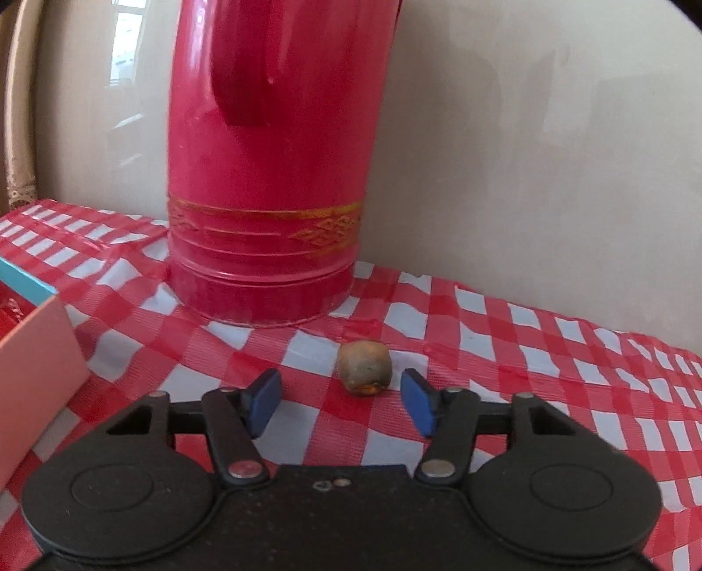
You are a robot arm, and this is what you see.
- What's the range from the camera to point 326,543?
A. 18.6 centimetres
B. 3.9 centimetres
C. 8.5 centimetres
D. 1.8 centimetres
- B.
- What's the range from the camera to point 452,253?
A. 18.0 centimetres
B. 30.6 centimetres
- B.
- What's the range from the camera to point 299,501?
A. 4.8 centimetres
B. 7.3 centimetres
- A.
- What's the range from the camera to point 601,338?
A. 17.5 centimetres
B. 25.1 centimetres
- B.
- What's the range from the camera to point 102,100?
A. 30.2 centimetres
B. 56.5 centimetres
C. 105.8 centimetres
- A.
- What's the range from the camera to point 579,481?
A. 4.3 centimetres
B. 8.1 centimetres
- A.
